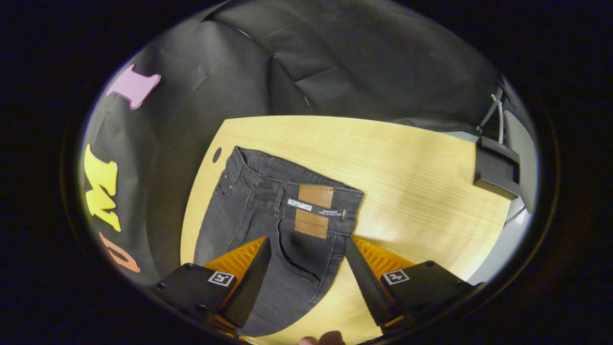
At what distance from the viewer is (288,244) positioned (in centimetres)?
16.9

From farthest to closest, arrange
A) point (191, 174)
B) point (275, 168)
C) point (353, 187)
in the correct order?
point (191, 174)
point (275, 168)
point (353, 187)

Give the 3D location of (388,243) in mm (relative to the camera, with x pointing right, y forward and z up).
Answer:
(81, 123, -75)

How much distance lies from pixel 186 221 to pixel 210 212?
12.44 inches

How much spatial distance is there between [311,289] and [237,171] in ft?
0.81

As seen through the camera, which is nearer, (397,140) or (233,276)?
(233,276)

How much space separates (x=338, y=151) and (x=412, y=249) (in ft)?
0.52

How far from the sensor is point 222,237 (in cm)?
24.8

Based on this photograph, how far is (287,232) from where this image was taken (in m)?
0.17

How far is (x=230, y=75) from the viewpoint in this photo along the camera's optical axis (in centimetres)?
41.8

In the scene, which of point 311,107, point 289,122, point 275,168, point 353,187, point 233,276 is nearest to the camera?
point 233,276

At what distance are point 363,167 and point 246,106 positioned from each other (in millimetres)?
589

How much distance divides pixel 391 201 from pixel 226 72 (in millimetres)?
688

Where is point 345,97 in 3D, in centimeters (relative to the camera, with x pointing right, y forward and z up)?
(19.2, 65.4, 44.5)

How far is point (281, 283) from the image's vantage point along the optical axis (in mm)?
153

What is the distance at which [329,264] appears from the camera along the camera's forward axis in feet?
0.45

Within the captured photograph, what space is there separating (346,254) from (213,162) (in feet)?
1.54

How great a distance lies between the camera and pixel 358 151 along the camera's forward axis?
0.17 m

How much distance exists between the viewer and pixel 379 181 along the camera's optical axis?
0.493ft

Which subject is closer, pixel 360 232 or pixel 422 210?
pixel 422 210

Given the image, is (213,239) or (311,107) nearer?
(213,239)

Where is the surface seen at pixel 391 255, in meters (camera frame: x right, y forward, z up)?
(0.065, 0.089, -0.069)

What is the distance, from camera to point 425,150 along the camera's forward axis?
129mm
